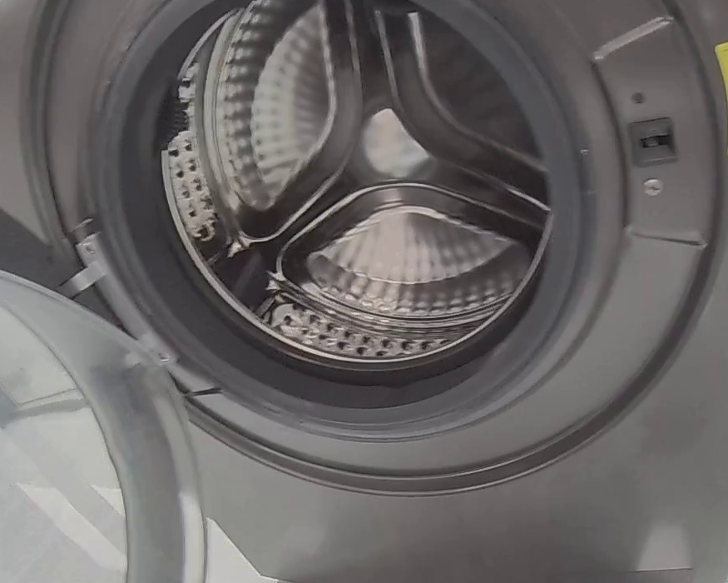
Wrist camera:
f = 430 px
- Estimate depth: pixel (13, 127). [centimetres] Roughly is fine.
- 27 cm.
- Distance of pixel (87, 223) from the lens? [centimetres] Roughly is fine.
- 31 cm.
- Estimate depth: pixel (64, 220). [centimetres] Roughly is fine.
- 31 cm.
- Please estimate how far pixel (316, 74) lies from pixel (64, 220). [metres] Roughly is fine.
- 0.31 m.
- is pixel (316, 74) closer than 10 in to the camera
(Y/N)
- N.
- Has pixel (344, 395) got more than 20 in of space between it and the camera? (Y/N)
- N.
